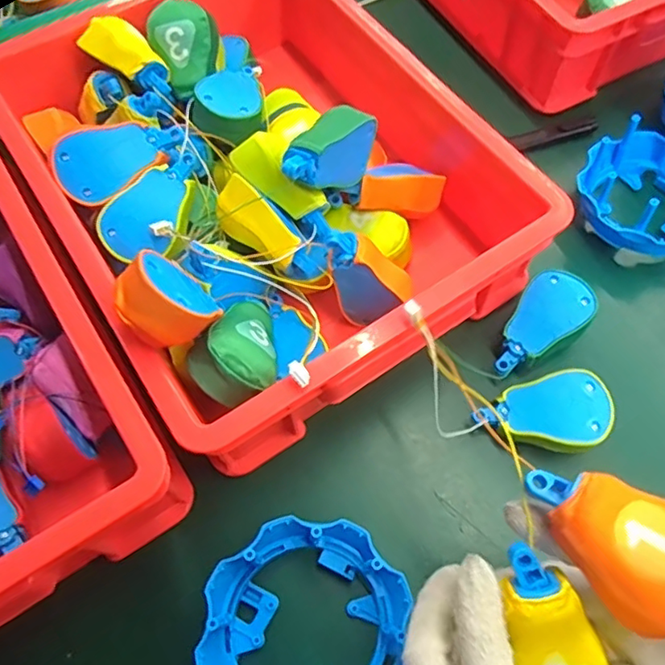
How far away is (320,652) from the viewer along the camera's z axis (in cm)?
31.3

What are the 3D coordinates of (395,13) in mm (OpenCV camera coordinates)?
(61, -306, 560)

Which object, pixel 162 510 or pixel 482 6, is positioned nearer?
pixel 162 510

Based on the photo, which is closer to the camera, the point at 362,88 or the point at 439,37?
the point at 362,88

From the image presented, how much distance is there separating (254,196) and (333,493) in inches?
7.43

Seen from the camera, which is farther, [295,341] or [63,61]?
[63,61]

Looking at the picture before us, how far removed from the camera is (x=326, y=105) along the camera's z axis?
0.51m

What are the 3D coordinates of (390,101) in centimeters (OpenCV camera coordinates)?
(4.3, -17.1, 43.2)

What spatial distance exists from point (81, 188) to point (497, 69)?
1.185 feet

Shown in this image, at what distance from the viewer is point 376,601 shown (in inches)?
12.48

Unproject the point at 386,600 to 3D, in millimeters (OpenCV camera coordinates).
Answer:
(30, 146, 313)

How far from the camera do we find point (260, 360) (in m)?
0.32

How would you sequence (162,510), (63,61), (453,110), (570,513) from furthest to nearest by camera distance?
(63,61)
(453,110)
(162,510)
(570,513)

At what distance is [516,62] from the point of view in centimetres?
49.1

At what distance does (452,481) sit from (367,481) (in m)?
0.05

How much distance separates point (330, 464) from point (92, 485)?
0.15 m

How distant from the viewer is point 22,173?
0.37 meters

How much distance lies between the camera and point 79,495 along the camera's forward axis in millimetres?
358

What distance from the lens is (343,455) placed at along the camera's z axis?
1.204 ft

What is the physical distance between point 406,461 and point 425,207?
0.571 feet

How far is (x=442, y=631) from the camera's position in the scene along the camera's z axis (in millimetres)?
228

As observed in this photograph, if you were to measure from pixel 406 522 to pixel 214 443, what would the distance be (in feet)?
0.44

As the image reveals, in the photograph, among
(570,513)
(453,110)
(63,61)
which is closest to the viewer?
(570,513)
